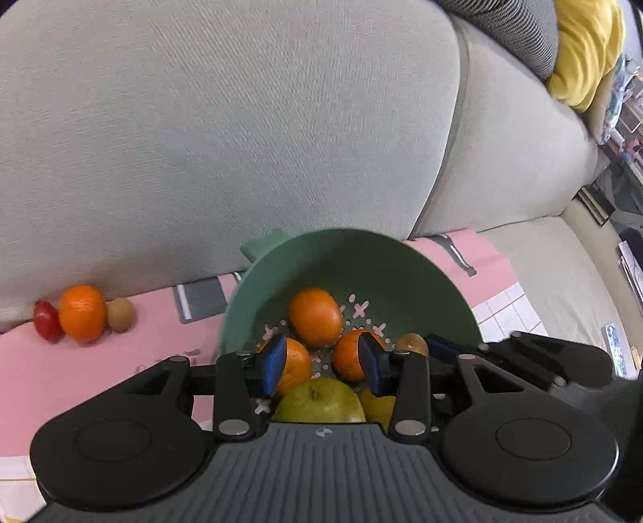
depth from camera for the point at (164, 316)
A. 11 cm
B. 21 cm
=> B. 21 cm
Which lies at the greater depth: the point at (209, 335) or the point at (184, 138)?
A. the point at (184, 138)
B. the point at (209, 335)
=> B. the point at (209, 335)
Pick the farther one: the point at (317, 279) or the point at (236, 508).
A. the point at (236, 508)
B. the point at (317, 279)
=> B. the point at (317, 279)
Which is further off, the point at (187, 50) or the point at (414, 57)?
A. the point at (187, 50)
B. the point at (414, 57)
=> B. the point at (414, 57)
